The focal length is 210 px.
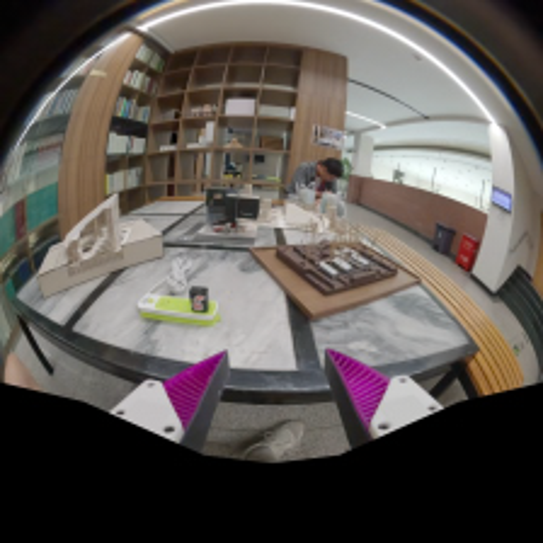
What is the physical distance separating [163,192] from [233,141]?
164.7cm

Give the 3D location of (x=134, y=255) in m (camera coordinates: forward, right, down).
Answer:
(0.635, -0.486, -0.054)

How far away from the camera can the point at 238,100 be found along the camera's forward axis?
2.265 m

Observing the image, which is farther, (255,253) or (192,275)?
(255,253)

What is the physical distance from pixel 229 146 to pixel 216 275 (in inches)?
101.20

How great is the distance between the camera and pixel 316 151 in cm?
258.5

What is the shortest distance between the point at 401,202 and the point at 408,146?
2.353 m

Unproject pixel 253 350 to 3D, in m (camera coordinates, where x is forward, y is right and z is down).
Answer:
(0.399, -0.037, 0.156)

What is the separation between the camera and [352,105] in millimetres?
4230

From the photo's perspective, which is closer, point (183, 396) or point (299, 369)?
point (183, 396)

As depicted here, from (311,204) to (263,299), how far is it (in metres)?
1.308

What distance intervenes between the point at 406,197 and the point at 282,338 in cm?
589.9

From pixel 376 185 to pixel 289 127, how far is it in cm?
434.9

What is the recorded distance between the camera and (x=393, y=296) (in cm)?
63.3

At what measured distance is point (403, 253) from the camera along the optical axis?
1324mm

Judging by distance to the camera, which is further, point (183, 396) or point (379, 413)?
point (183, 396)

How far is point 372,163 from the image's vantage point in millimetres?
6504

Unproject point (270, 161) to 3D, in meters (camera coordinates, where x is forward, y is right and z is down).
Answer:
(5.894, -0.052, -3.367)

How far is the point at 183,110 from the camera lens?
220.0 centimetres

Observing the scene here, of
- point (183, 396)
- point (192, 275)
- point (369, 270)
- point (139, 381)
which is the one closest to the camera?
point (183, 396)

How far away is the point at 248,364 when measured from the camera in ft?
1.197

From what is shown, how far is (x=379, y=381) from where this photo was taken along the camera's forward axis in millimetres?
96

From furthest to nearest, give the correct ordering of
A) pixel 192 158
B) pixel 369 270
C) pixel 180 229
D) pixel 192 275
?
pixel 192 158 → pixel 180 229 → pixel 369 270 → pixel 192 275
